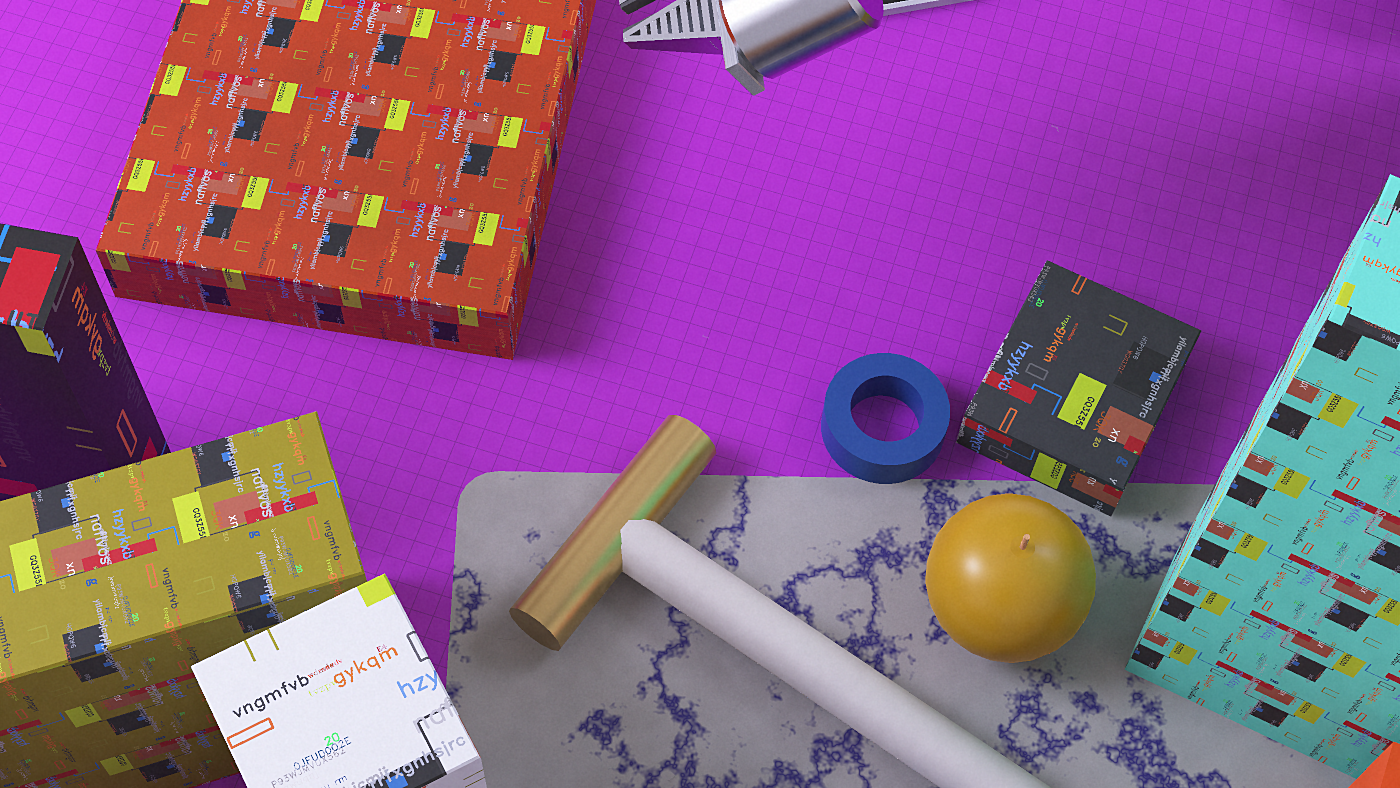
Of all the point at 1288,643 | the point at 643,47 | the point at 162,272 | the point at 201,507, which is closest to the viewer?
the point at 201,507

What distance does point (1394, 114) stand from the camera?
103.7 centimetres

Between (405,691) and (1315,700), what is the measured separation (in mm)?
368

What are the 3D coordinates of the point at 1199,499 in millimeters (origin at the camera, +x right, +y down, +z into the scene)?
(217, 46, 940)

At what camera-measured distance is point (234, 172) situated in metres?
0.954

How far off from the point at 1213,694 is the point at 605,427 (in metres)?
0.281

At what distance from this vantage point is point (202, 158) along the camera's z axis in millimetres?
957

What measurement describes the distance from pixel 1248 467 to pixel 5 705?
0.429 metres

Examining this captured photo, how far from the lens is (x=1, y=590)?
2.420 ft

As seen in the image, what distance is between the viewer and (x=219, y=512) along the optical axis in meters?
0.753

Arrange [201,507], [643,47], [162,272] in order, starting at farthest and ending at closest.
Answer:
[162,272], [643,47], [201,507]

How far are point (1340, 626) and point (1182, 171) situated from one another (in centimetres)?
30.0

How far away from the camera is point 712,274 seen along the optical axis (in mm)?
985

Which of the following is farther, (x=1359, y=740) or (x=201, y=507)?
(x=1359, y=740)

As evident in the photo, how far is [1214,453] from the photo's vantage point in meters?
0.951

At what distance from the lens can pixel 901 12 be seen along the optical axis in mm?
1054

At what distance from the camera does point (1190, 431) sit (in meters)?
0.955

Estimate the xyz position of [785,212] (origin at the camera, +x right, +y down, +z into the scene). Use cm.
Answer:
(4.0, -8.4, 100.2)

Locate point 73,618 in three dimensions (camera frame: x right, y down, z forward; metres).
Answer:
(-0.212, 0.076, 0.734)

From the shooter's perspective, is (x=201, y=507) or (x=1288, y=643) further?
(x=1288, y=643)

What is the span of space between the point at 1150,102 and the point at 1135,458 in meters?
0.208

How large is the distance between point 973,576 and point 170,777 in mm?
326

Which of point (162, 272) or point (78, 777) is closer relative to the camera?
point (78, 777)
